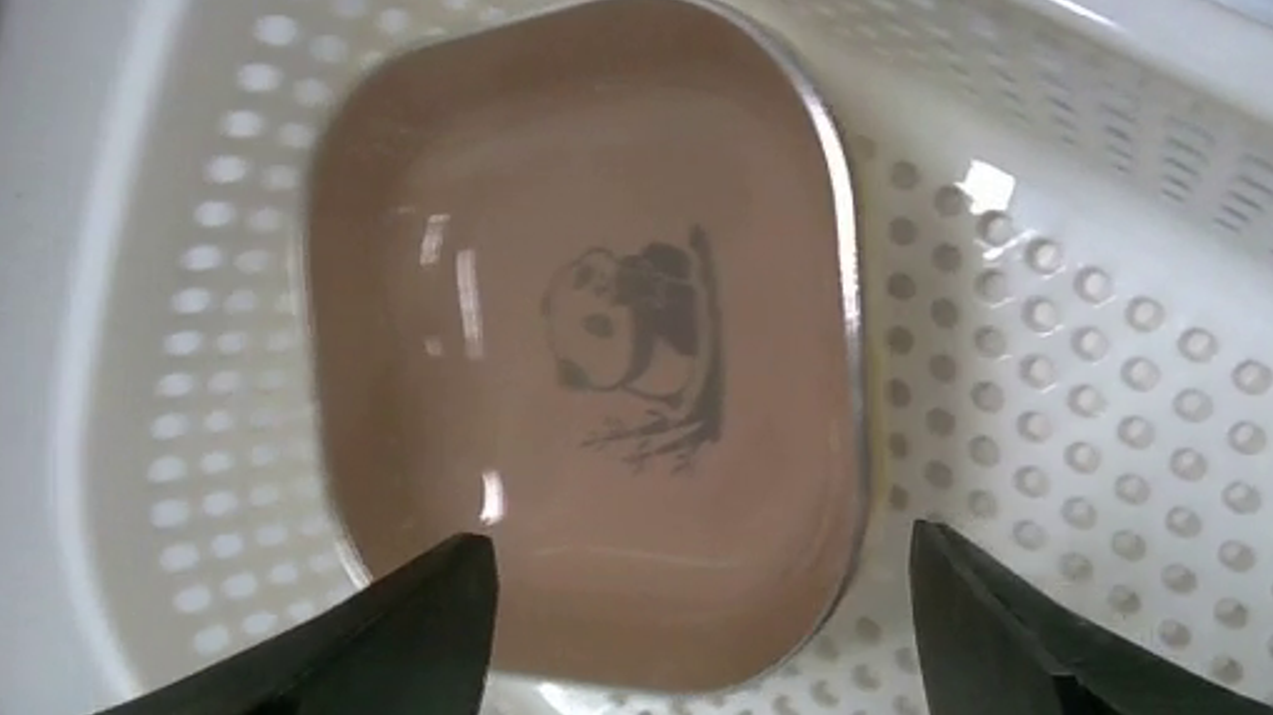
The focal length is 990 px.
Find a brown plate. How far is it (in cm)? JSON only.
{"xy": [578, 238], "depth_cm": 23.6}
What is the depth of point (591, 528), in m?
0.245
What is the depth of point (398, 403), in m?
0.251
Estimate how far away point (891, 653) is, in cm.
23.5
